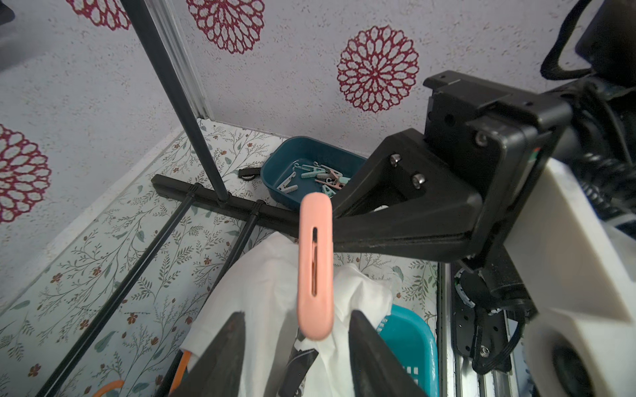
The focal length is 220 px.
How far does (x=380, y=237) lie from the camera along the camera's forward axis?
0.10 metres

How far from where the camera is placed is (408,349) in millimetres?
269

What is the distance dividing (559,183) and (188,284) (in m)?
0.47

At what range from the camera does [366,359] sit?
0.233 ft

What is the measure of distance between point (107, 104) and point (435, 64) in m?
0.69

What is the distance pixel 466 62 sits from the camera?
413mm

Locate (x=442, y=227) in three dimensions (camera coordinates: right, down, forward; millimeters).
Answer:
(60, 12, 95)

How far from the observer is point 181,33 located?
1.888 feet

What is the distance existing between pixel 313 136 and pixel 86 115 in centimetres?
52.2

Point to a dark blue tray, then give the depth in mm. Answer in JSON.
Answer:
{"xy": [299, 151], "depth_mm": 559}

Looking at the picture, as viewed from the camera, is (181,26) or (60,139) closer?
(60,139)

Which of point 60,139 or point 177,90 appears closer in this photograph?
point 177,90

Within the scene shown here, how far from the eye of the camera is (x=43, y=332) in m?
0.37

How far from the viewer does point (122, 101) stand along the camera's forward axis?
522 mm

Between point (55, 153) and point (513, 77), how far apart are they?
872mm

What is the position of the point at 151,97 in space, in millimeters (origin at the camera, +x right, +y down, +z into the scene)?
(-396, -246, 585)

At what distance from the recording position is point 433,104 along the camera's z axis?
111mm

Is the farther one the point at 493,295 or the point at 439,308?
the point at 439,308
